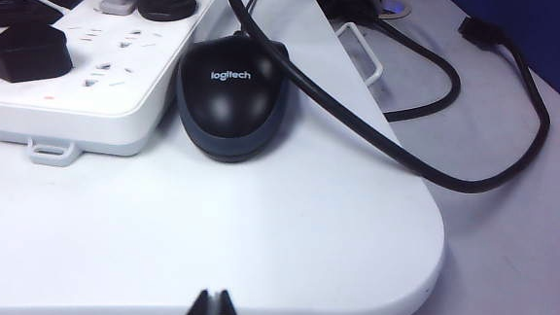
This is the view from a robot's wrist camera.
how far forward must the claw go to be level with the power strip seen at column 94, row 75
Around 0.149 m forward.
